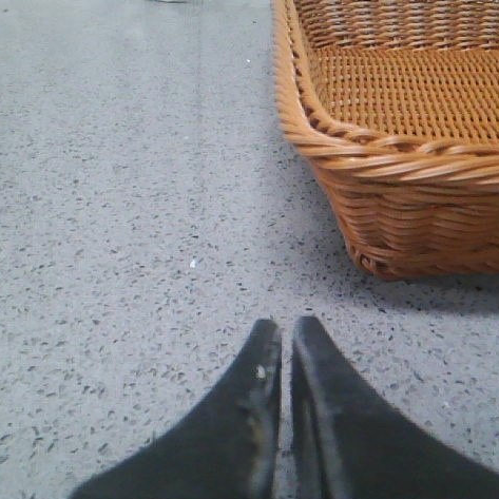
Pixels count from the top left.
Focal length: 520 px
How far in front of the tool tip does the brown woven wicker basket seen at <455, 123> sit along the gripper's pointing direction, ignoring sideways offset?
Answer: 21.7 cm
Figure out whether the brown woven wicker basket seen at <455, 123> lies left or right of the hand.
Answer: right
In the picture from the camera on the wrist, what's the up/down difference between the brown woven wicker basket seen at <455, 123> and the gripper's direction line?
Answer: up by 2.3 cm
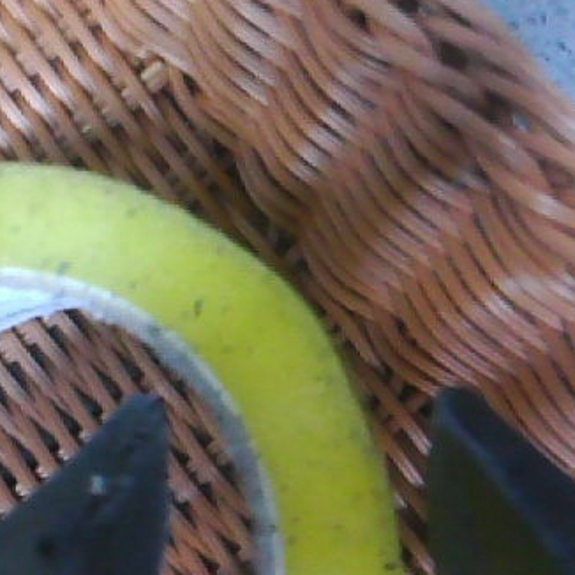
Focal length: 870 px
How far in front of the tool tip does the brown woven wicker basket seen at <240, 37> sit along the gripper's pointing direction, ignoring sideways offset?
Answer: 4.7 cm
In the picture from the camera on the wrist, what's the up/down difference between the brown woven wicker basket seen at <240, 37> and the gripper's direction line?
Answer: up by 5.4 cm
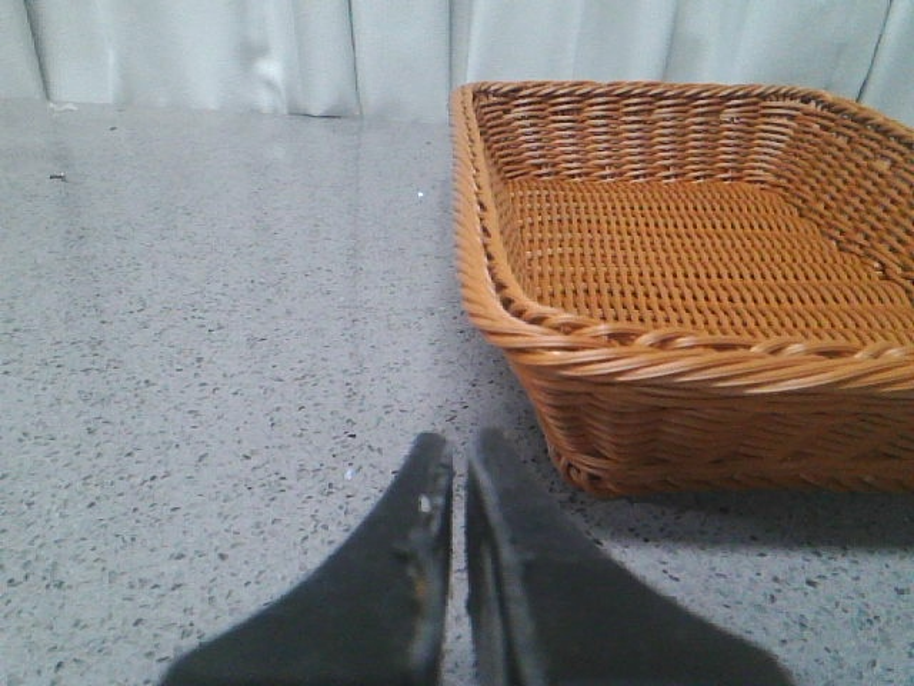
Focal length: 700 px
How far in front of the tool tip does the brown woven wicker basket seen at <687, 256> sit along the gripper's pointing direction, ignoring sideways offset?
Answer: 24.1 cm
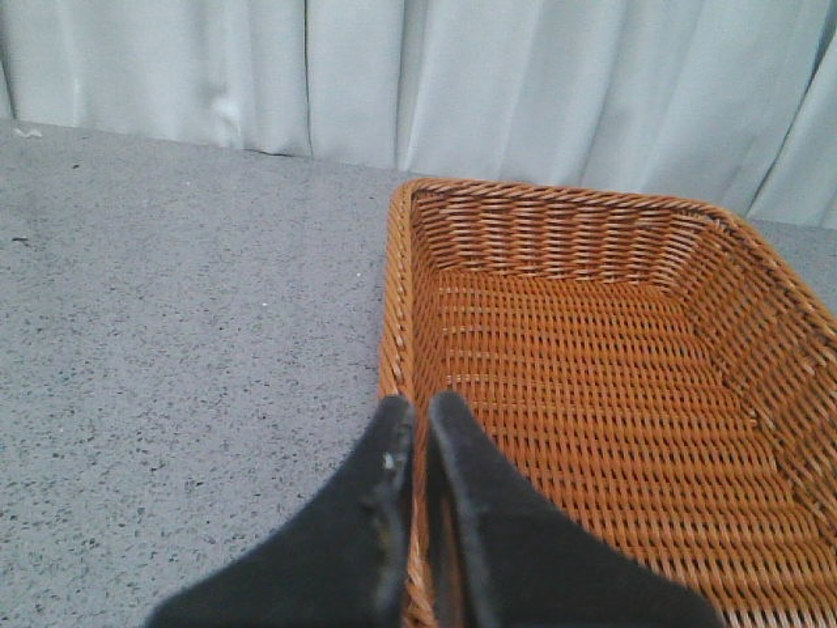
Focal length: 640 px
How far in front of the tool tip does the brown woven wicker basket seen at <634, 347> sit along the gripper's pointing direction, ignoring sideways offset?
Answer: 26.2 cm
